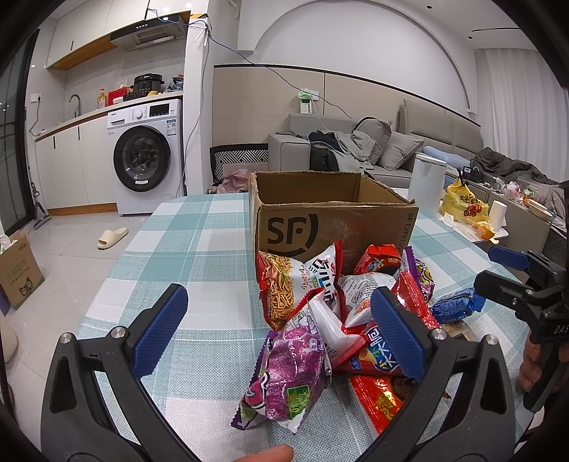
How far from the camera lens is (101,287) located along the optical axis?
0.737 ft

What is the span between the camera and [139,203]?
1.520 m

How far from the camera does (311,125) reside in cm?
195.2

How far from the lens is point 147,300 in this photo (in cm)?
22.6

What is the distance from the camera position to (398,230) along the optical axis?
25.1 cm

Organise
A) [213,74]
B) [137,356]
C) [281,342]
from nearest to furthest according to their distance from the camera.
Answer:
[137,356]
[281,342]
[213,74]

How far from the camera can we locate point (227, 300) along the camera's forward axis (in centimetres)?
24.9

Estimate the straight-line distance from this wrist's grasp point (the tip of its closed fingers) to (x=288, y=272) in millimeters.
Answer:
83

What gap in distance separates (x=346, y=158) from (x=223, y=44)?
64.36 inches

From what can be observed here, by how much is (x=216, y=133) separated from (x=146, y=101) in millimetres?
853

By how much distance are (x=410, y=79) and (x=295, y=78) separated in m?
1.573

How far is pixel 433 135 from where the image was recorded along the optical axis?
2.222 metres

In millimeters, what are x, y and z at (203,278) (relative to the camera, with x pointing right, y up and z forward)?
(-102, -76, 281)

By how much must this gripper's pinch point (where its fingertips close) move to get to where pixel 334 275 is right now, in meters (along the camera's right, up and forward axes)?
(0.058, -0.020, 0.086)

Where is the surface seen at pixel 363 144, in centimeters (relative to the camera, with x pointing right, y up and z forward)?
(70.9, 65.7, 164.9)

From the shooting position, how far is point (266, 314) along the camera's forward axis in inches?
8.22

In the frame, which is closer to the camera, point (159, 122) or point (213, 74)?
point (159, 122)

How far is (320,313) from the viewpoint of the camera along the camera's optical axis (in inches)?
6.51

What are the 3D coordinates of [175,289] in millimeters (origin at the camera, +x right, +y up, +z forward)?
(-50, -32, 94)

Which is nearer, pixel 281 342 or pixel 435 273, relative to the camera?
pixel 281 342

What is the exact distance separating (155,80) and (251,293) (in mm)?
2120

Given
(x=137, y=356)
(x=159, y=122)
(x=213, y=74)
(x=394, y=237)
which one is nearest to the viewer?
(x=137, y=356)

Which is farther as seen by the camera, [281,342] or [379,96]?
[379,96]

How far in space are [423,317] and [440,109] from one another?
3.477 m

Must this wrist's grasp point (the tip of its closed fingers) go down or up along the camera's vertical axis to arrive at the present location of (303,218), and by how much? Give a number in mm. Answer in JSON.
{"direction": "up", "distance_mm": 40}

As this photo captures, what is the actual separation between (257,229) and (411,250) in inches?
6.74

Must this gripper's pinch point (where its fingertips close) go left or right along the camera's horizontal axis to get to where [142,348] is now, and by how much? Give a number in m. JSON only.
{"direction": "left", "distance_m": 0.048}
